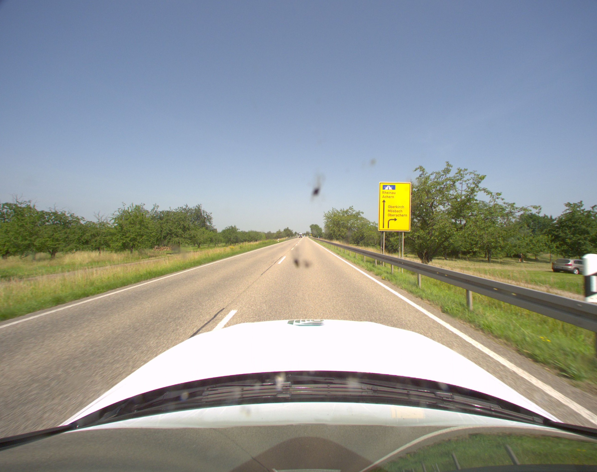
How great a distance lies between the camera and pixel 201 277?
27.2 ft

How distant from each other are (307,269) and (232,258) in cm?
702

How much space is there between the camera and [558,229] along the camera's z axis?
34.6 metres

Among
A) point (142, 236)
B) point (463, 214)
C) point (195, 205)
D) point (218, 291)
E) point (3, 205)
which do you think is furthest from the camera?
point (195, 205)

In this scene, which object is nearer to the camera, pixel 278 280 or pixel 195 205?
pixel 278 280

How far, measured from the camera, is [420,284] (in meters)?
7.09

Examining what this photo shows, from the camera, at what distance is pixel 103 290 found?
6.32 m

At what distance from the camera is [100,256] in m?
24.7

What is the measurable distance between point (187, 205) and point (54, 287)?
68.8 m

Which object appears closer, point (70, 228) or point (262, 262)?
point (262, 262)

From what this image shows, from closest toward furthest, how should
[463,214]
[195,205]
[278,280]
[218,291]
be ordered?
[218,291] < [278,280] < [463,214] < [195,205]

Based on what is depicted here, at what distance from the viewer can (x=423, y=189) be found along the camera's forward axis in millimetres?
13245

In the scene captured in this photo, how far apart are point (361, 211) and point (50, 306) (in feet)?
134

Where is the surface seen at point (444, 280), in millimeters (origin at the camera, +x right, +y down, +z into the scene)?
(3259, 1040, 5118)

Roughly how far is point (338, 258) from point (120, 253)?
26.7m

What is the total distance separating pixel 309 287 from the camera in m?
6.64

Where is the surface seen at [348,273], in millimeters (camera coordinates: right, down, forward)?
(1858, 1549, 9070)

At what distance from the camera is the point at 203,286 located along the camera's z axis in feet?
22.7

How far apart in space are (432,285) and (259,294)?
19.7 feet

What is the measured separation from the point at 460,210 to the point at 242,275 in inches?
458

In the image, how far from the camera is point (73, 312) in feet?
15.1

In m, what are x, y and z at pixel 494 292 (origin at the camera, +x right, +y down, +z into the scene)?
(3.27, 0.96, 3.80)

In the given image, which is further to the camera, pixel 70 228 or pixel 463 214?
pixel 70 228
